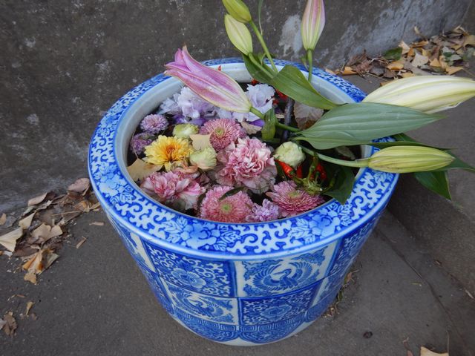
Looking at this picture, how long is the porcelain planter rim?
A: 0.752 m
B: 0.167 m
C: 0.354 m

C

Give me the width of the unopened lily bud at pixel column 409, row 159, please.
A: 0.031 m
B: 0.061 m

A

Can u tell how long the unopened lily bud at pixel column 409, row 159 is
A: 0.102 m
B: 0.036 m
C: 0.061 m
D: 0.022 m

A

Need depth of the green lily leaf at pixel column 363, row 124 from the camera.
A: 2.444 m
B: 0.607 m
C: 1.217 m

B

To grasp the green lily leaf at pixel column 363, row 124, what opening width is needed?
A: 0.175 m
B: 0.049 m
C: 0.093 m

B

